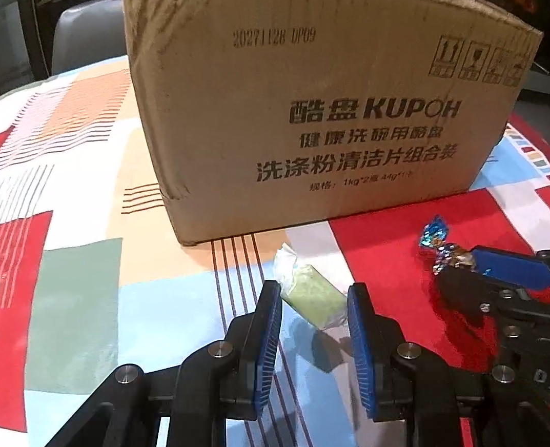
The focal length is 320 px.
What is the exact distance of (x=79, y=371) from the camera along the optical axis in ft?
0.46

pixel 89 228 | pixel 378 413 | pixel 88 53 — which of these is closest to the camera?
pixel 378 413

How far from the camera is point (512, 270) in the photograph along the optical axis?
0.441ft

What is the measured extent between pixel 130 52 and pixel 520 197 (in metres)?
0.32

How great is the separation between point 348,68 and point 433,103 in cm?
6.0

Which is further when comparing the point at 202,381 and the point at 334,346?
the point at 334,346

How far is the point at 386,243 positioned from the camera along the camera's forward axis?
20.2cm

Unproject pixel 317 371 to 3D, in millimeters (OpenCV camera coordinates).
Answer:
(20, 76, 148)

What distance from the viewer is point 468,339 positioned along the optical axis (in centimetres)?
15.3

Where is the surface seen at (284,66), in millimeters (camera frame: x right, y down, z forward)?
(2, -64, 118)

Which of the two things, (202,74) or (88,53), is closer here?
(202,74)

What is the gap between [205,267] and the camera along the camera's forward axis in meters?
0.19

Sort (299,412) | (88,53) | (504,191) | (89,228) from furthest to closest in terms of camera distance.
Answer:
1. (88,53)
2. (504,191)
3. (89,228)
4. (299,412)

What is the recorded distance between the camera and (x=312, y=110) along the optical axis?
0.454 ft

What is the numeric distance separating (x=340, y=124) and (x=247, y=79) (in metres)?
0.05

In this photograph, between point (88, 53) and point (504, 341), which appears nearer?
point (504, 341)

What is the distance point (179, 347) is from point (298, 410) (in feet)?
0.23

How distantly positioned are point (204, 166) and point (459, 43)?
14.3 cm

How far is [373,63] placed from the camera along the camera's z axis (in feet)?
0.41

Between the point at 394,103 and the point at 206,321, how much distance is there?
0.15 metres

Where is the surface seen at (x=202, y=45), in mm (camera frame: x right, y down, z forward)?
(-29, -66, 103)

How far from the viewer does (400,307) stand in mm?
171

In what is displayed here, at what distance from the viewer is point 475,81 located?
0.14m
